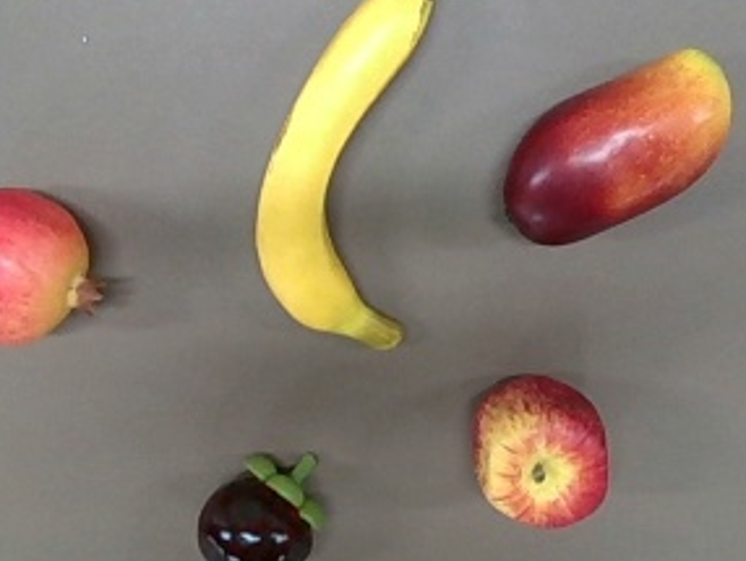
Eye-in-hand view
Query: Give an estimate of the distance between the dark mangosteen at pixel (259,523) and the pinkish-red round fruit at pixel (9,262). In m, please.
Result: 0.183 m
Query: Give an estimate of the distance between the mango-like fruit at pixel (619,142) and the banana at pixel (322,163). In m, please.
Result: 0.140 m
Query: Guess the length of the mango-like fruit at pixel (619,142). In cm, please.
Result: 11.6 cm
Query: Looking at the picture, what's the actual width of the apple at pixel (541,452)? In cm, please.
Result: 6.6 cm
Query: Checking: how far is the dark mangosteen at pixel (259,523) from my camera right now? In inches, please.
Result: 20.5 in
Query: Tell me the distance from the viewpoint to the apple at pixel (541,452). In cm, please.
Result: 49.4 cm
